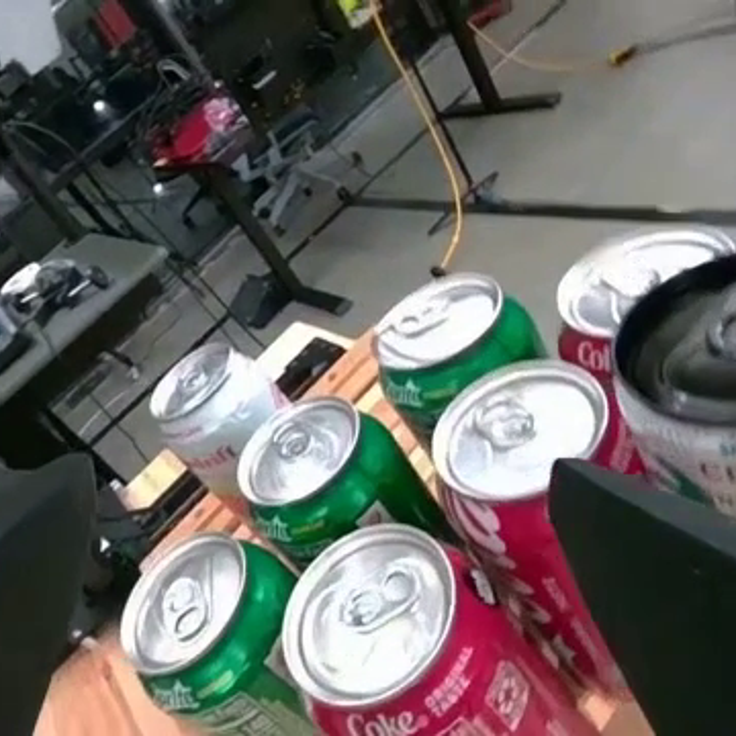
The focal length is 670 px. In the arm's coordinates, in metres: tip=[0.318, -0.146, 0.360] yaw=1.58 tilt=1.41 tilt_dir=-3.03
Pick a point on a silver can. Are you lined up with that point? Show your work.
Silver can: pixel (215, 397)
Going straight down, the gripper lands at: (516, 701)
Error right in the picture ≈ -0.094 m
Error up in the picture ≈ 0.188 m
Picture right, in the arm's axes = (cos(yaw), sin(yaw)) = (cos(1.58), sin(1.58)) = (-0.009, 1.000)
Picture up, in the arm's axes = (-sin(yaw), cos(yaw)) = (-1.000, -0.009)
Move = error right × picture right + error up × picture up = -0.094 × (-0.009, 1.000) + 0.188 × (-1.000, -0.009) = (-0.187, -0.096) m
Target = tip + move = (0.318, -0.146) + (-0.187, -0.096) = (0.131, -0.242) m
Distance to move = √((-0.187)² + (-0.096)²) = 0.210 m
Lined up (within 0.02 m)? 0.210 ≥ 0.02, so no
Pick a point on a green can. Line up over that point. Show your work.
Green can: pixel (456, 330)
Going straight down, the gripper lands at: (516, 701)
Error right in the picture ≈ 0.022 m, ignoring height (the point only appears left of the landing spot because of the viewpoint)
Error up in the picture ≈ 0.141 m
Picture right, in the arm's axes = (cos(yaw), sin(yaw)) = (cos(1.58), sin(1.58)) = (-0.009, 1.000)
Picture up, in the arm's axes = (-sin(yaw), cos(yaw)) = (-1.000, -0.009)
Move = error right × picture right + error up × picture up = 0.022 × (-0.009, 1.000) + 0.141 × (-1.000, -0.009) = (-0.141, 0.021) m
Target = tip + move = (0.318, -0.146) + (-0.141, 0.021) = (0.177, -0.125) m
Distance to move = √((-0.141)² + 0.021²) = 0.143 m
Lined up before moving (within 0.02 m)? 0.143 ≥ 0.02, so no
